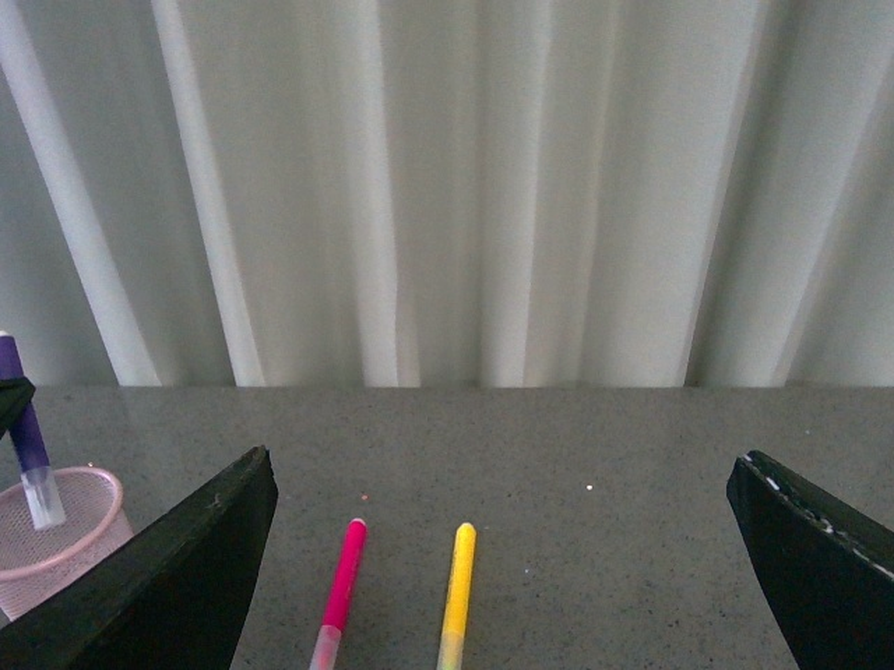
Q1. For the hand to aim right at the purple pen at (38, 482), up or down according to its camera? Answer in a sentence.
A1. Move the hand down.

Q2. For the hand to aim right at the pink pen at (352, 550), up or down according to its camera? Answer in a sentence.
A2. Move the hand down.

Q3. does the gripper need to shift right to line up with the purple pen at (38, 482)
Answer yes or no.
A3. no

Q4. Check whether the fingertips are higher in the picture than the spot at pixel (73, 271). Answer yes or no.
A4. No.

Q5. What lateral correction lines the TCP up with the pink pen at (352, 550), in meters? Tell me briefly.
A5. About 0.082 m to the left, I think.

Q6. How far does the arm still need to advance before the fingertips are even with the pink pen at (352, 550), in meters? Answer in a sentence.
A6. The pink pen at (352, 550) is 0.214 m ahead.

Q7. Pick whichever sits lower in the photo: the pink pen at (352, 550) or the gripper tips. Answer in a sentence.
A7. In the photo, the pink pen at (352, 550) appears lower than the gripper tips.

